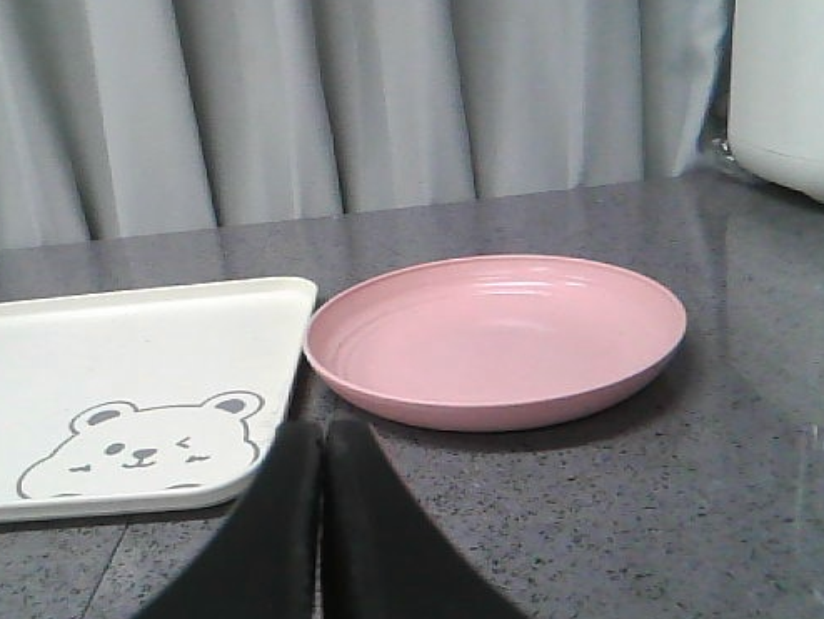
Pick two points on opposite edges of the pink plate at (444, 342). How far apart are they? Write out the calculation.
True span ≈ 18.7 cm
Edge pixels: (306, 342), (678, 342)
Span in the image = 678 - 306 = 372 px
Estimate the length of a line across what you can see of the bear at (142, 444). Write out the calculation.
True span ≈ 10.2 cm
Edge pixels: (49, 453), (248, 436)
Span in the image = √((248 - 49)² + (453 - 436)²) = 200 px
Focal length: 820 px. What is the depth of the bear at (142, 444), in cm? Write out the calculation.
Depth = focal length · true span / span in the image = 820 · 10.2 / 200 = 41.8 cm
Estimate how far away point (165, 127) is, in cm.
78.8
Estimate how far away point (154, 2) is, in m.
0.747
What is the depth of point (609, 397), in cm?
36.5
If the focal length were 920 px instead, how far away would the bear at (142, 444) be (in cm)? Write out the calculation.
Depth = focal length · true span / span in the image = 920 · 10.2 / 200 = 46.9 cm
